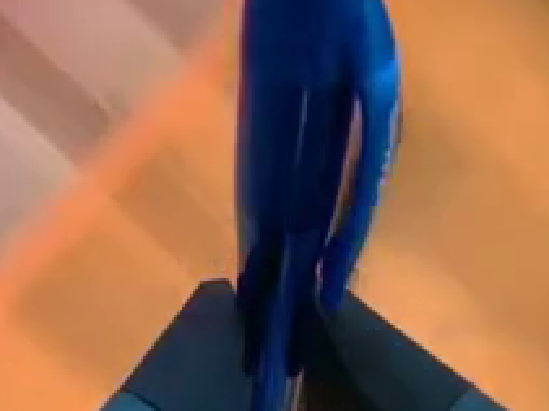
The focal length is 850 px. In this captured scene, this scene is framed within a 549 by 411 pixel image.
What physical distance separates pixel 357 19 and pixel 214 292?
0.133ft

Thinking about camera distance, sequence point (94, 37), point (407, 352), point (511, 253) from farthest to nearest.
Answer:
point (511, 253)
point (94, 37)
point (407, 352)

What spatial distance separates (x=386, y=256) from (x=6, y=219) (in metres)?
0.111

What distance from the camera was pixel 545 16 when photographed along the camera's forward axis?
0.260 m

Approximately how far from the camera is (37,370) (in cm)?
23.7

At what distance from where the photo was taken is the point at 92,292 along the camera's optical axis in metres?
0.239

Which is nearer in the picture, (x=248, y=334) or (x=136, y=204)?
(x=248, y=334)

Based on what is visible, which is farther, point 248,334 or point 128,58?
point 128,58

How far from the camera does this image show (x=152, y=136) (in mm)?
241

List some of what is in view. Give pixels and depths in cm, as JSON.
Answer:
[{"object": "blue pen", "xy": [308, 19], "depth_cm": 7.7}]

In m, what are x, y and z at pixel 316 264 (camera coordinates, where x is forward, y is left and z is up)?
(0.095, -0.004, -0.006)

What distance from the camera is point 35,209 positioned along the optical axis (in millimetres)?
235

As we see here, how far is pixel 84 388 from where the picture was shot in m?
0.239

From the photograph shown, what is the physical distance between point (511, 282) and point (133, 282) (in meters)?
0.112

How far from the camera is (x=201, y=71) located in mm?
243

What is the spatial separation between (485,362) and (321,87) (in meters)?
0.197

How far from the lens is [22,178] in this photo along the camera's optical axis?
23.4 centimetres

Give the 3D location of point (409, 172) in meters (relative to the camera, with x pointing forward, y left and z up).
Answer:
(0.254, -0.039, 0.010)
